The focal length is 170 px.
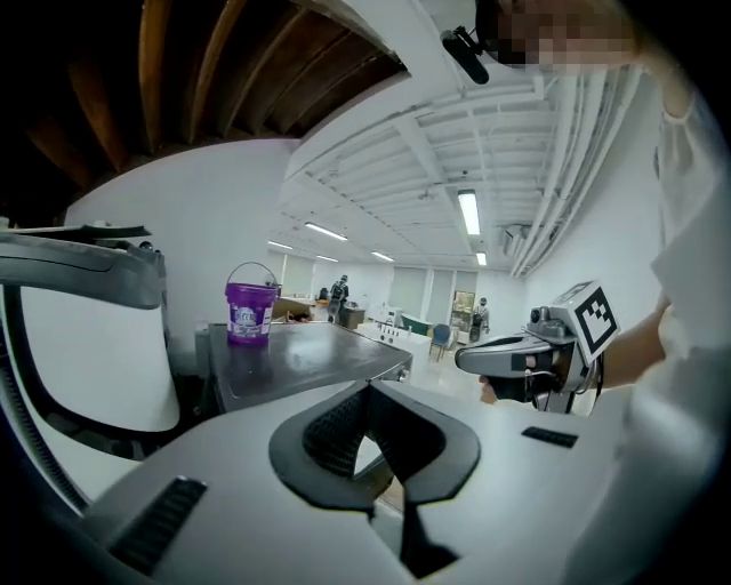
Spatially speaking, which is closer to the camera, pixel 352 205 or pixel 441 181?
pixel 441 181

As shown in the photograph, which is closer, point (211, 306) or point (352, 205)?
point (211, 306)

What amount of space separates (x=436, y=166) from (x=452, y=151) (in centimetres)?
23.6

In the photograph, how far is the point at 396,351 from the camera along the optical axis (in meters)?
0.643

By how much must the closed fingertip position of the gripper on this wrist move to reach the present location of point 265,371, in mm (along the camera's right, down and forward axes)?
(-230, 120, 226)

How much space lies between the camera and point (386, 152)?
1626 millimetres

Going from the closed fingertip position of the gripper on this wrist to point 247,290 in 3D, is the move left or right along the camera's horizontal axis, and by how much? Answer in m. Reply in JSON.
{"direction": "left", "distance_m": 0.337}

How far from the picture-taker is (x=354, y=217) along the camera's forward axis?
138.96 inches

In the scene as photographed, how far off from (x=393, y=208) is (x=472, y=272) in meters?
3.108

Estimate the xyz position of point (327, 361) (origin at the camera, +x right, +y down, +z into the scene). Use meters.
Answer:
(-0.106, 0.189, 0.460)

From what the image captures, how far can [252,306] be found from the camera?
44.2 cm

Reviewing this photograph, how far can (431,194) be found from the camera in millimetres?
1826

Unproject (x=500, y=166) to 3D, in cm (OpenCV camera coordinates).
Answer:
(147.8, -139.9, 131.5)

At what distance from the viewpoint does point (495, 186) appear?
1.670 metres

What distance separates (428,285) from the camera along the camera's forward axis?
16.013 feet

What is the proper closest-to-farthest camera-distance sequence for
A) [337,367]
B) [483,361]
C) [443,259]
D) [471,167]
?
[483,361] → [337,367] → [471,167] → [443,259]

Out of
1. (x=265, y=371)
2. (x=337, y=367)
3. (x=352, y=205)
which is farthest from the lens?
(x=352, y=205)

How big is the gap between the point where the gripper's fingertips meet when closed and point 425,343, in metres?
3.341

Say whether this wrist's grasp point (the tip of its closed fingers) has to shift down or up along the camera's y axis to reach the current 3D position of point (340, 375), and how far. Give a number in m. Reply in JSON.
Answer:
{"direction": "down", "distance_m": 0.144}

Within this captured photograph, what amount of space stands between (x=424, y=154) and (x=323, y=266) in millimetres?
4878

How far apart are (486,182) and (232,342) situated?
2.342m

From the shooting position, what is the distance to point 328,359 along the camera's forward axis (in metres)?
0.478

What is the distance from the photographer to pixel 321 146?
1354mm

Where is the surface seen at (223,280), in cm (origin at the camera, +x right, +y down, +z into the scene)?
(-119.8, -12.0, 121.6)

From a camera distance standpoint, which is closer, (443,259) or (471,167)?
(471,167)

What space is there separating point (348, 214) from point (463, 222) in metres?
2.231

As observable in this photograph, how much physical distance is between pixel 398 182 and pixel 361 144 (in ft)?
2.618
